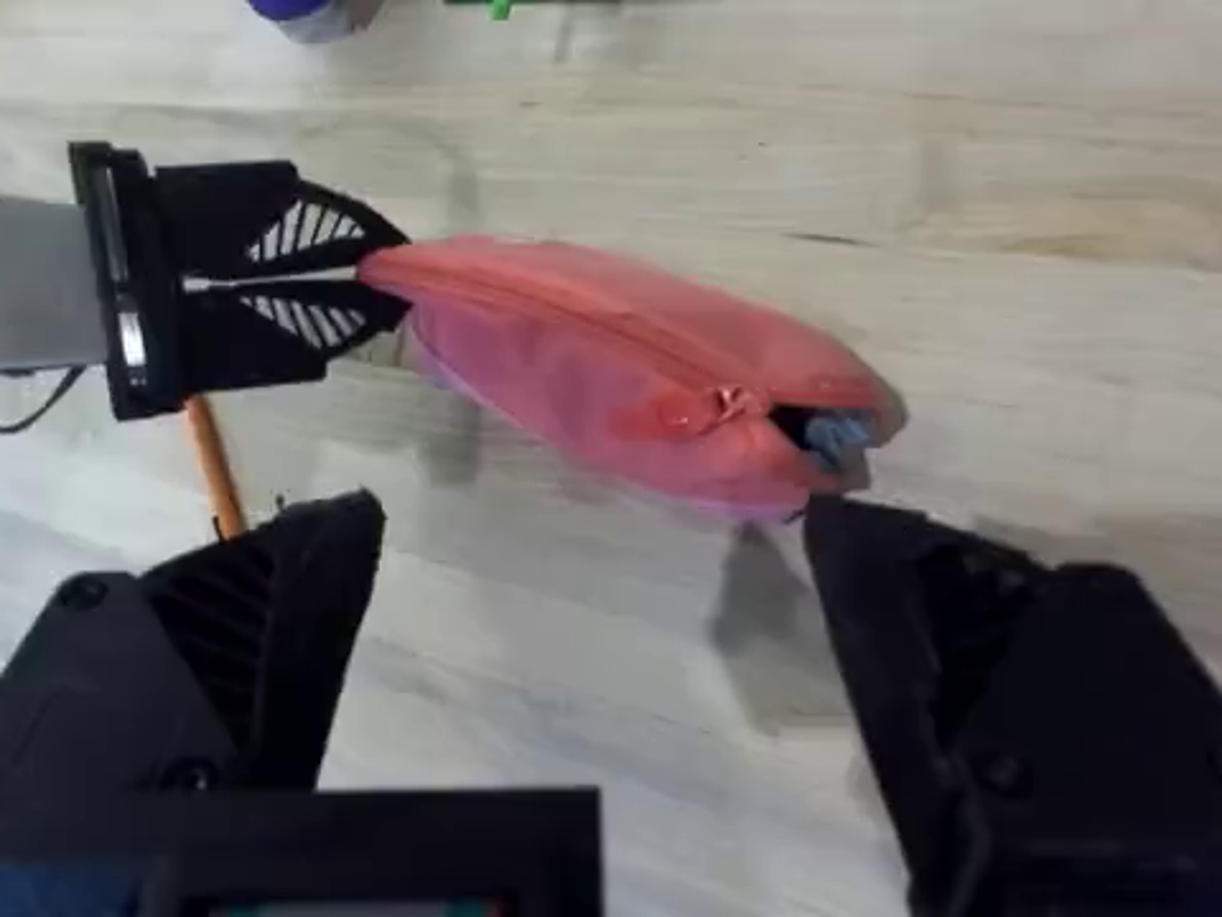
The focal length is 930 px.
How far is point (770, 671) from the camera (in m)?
0.392
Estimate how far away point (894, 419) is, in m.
0.384
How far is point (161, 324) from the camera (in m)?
0.344
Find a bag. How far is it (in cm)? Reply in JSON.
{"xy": [673, 383], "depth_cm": 33.3}
